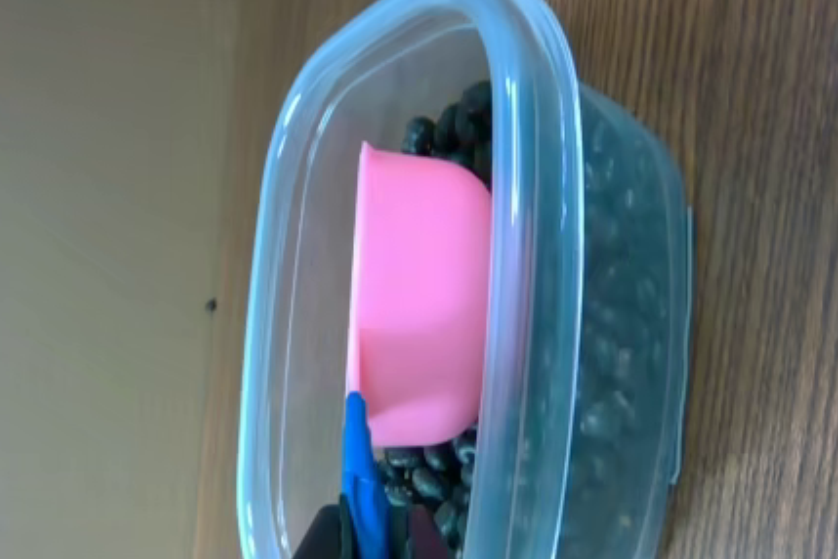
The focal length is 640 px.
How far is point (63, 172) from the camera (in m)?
0.432
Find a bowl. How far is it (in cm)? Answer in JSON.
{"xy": [491, 32], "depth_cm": 11.2}
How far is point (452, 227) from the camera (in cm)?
12.6
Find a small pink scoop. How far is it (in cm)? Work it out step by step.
Location: (420, 208)
Opposite edges: (410, 444), (427, 159)
Size in pixels = √((427 - 410)² + (444 - 159)²) = 286 px
True size ≈ 5.9 cm
Distance = focal length × true size / size in pixels = 640 × 5.9 / 286 = 13.2 cm
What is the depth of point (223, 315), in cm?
47.7
